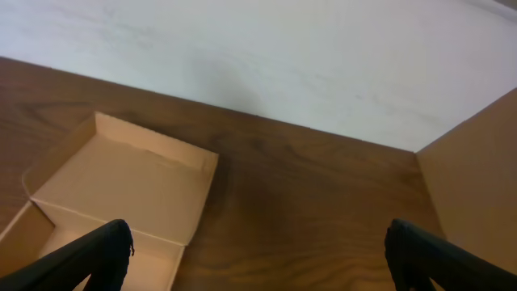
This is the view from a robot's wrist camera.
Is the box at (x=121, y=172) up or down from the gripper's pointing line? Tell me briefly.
Shift down.

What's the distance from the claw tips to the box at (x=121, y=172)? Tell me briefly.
roughly 0.340 metres

